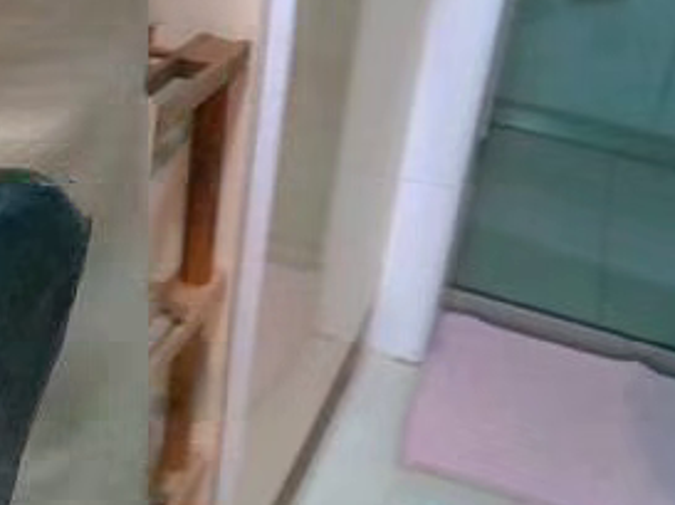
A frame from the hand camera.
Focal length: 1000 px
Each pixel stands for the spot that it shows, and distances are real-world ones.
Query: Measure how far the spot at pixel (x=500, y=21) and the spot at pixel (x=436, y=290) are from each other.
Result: 0.374 m
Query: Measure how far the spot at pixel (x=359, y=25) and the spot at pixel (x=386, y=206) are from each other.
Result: 0.390 m
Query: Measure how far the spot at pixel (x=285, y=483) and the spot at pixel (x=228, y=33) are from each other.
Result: 0.601 m
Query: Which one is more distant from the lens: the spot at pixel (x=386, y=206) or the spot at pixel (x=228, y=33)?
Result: The spot at pixel (x=386, y=206)
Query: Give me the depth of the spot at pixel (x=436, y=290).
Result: 1.315 m
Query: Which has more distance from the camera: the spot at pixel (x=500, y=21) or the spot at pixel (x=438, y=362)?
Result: The spot at pixel (x=438, y=362)
